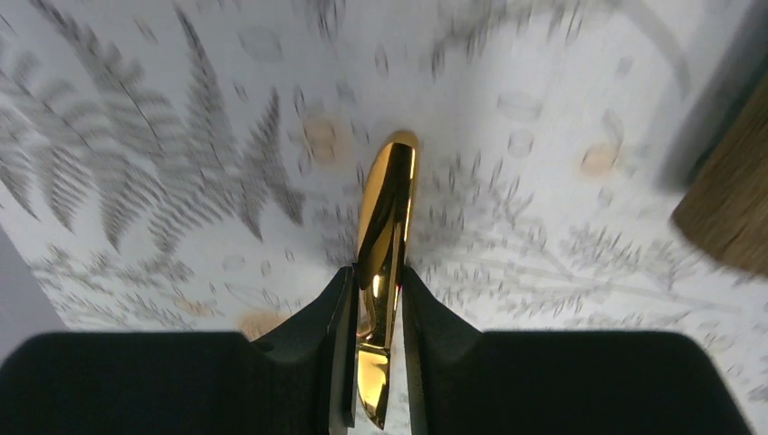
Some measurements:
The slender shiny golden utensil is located 4.5 centimeters from the end effector's fingertips.
